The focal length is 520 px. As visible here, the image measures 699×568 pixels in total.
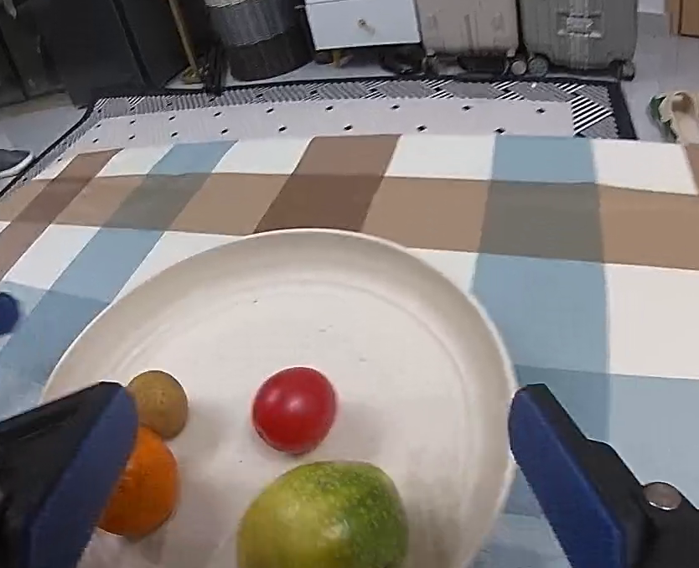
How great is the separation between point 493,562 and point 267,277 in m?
0.17

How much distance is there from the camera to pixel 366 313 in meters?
0.23

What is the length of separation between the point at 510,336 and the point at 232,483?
0.13 meters

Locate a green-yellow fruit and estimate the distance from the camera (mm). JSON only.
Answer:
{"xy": [323, 540], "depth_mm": 119}

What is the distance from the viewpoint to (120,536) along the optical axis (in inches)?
6.74

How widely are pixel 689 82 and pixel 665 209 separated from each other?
4.603 feet

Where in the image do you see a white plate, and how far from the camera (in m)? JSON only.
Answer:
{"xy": [300, 264], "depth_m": 0.248}

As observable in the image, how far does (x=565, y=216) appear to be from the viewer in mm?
259

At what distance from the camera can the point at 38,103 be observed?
2.25 metres

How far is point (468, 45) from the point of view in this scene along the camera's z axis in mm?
1379

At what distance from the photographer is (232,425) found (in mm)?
204

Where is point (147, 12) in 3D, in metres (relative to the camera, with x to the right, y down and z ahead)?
(-0.761, -1.026, 1.641)

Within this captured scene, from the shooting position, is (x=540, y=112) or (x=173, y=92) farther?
(x=173, y=92)

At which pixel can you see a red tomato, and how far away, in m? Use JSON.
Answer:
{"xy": [293, 408], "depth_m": 0.178}

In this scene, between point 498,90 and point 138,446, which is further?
point 498,90

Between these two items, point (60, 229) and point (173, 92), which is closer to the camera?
point (60, 229)

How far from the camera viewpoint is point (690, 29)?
4.721 ft

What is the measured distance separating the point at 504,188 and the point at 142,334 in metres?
0.21

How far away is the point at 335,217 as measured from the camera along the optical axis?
29.7 centimetres

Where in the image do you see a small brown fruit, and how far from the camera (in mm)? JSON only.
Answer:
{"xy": [159, 402], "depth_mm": 190}

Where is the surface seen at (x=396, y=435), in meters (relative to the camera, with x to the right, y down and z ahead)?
(0.018, 0.057, 0.188)
